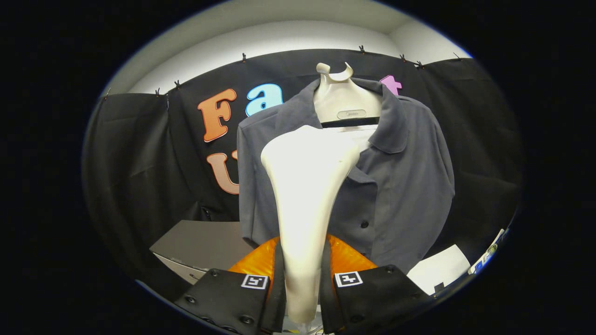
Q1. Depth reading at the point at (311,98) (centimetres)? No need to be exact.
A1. Roughly 25 centimetres

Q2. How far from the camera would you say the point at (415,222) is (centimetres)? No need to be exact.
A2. Roughly 26 centimetres

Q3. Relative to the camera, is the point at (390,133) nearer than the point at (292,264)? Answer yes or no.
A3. No

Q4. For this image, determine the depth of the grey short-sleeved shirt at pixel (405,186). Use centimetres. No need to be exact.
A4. Roughly 26 centimetres

